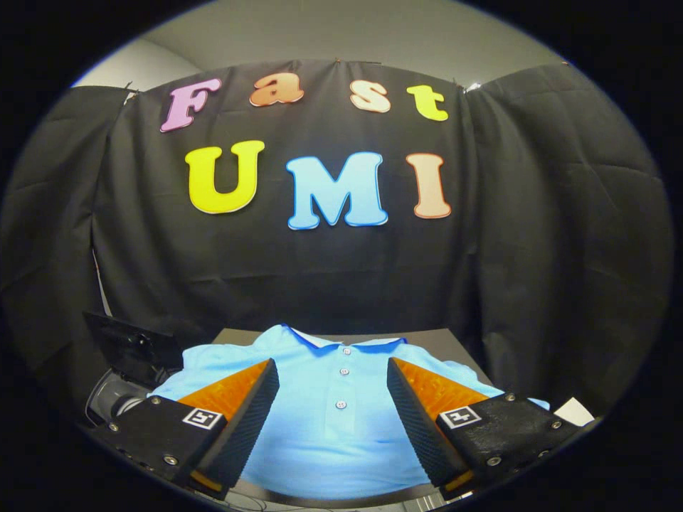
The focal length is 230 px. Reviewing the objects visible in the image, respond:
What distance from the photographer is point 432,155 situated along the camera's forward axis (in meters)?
0.772

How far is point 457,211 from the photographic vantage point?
0.800 meters

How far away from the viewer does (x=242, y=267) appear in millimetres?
817

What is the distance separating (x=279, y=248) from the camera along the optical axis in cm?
82.7

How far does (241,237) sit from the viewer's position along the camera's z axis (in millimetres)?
803

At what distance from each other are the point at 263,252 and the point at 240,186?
0.298 m

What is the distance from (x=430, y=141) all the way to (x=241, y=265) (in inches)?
36.06

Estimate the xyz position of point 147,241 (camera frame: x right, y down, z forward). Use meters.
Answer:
(-0.762, -0.077, 0.682)

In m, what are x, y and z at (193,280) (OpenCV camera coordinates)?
(-0.572, 0.103, 0.771)

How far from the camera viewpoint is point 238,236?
801mm

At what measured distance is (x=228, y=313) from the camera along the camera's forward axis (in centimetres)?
82.3

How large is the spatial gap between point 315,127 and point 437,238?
2.193ft

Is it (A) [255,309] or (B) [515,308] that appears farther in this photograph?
(A) [255,309]

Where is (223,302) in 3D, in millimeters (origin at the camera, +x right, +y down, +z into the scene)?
(-461, 205, 814)

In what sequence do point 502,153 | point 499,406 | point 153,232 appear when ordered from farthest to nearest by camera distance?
1. point 153,232
2. point 502,153
3. point 499,406

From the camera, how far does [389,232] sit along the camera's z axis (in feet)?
2.680

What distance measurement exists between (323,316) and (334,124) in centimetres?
85.0

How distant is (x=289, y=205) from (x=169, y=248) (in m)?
0.514

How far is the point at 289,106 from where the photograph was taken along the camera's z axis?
74.1 cm

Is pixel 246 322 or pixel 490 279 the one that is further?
pixel 246 322

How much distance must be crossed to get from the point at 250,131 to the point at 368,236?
0.670 metres

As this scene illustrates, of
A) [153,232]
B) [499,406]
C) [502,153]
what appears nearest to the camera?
[499,406]
